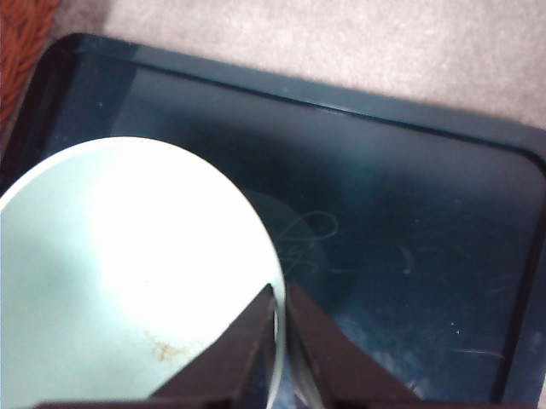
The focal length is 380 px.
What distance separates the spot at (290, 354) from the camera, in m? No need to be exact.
0.11 m

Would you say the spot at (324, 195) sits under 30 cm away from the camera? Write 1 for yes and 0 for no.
1

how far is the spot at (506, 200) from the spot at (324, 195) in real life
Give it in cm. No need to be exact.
7 cm

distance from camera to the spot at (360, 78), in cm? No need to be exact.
18 cm

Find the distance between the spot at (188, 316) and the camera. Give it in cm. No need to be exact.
17 cm

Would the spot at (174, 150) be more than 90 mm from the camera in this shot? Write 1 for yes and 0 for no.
1

